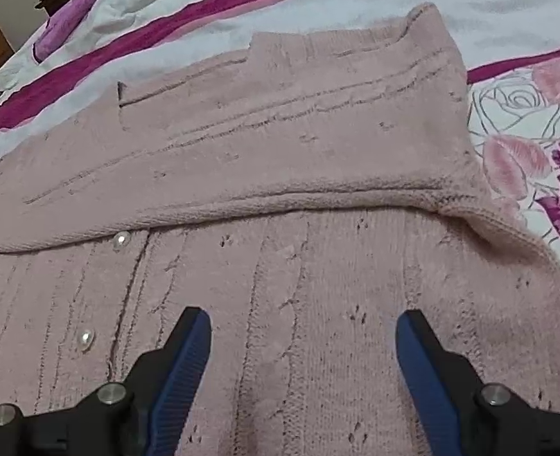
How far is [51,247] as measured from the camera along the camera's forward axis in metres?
0.249

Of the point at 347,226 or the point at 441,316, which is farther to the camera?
the point at 347,226

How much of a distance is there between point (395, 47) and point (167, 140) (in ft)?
0.590

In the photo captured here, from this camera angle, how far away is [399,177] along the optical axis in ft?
0.581

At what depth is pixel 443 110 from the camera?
0.645ft

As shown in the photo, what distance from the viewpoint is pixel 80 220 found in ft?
0.836

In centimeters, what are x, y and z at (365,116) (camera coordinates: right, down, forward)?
(5.0, -6.7, 22.4)

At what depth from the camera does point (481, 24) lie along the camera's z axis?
0.830 ft

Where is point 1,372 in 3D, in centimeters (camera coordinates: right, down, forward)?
(-17.5, 9.1, 18.9)

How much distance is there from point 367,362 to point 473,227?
7.3 cm

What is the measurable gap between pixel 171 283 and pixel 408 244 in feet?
0.380

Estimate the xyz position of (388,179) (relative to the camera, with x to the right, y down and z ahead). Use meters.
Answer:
(0.051, -0.023, 0.179)

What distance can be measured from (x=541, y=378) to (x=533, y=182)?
0.330 ft

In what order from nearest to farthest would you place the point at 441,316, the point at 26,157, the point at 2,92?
the point at 441,316, the point at 26,157, the point at 2,92

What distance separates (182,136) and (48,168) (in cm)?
15.8

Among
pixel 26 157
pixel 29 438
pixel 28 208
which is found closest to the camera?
pixel 29 438

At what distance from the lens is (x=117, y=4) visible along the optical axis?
22.40 inches

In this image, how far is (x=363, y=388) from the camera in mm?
136

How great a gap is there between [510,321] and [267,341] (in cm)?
9.8

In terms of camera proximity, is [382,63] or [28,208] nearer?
[382,63]

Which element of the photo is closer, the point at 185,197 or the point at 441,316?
the point at 441,316

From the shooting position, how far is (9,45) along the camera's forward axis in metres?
1.899

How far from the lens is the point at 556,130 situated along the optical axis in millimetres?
178
